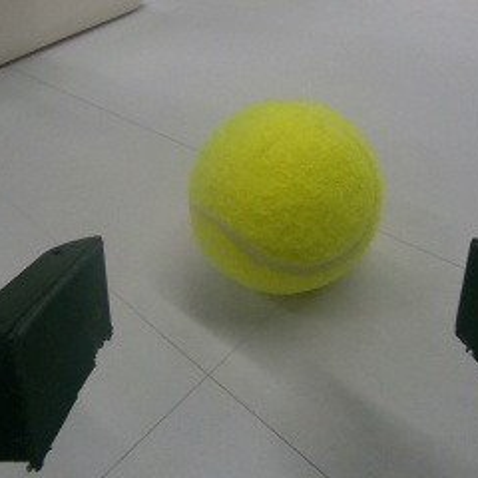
Q: Width of the fuzzy yellow-green tennis ball seen at (285, 174) please. No need to be exact. Tell me briefly.
A: Approximately 60 mm.
